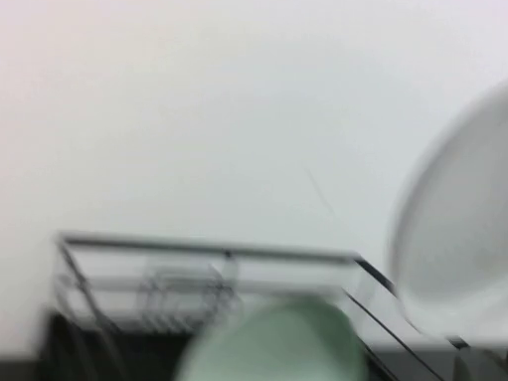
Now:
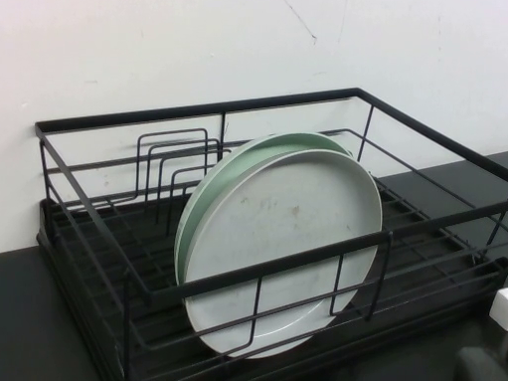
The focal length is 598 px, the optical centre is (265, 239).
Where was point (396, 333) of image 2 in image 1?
out of view
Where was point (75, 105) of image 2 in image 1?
[105, 228]
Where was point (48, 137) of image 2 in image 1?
[72, 251]
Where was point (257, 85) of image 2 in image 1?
[272, 239]
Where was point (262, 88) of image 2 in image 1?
[276, 242]
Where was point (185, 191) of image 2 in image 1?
[184, 323]
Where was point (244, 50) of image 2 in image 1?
[267, 207]
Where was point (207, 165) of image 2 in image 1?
[210, 302]
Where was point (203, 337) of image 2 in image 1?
out of view
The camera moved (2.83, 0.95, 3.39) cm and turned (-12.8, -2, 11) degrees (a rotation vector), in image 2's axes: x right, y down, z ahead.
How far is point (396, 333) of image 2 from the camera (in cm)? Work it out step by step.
In image 1: out of view, so can't triangulate
Estimated depth ≈ 58.0 cm
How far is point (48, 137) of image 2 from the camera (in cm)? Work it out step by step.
In image 1: (72, 251)
Lens distortion: small
With the camera's turn undone = (72, 251) rotated by (12.8, 2, -11) degrees = (85, 152)
Disparity in x = 85 - 48 = 37 px
Pixels from centre = 85 - 265 = -180 px
Depth = (focal length * move right - pixels from centre * move ahead) / disparity = (598 * 2.83 - (-180) * 3.39) / 37 = (1692.34 - (-610.2)) / 37 = 2302.54 / 37 = 62.2 cm
